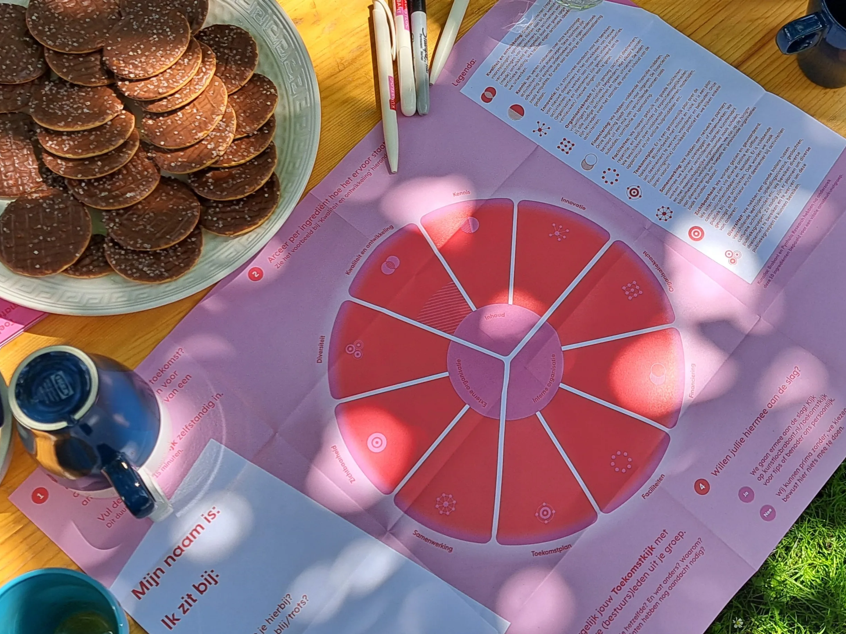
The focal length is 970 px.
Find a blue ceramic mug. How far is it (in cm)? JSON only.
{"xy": [88, 424], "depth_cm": 51.9}
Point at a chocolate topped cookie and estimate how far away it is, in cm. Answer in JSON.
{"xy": [42, 233], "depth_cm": 60.2}
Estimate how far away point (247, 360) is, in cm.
63.6
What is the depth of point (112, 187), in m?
0.607
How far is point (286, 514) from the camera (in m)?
0.615
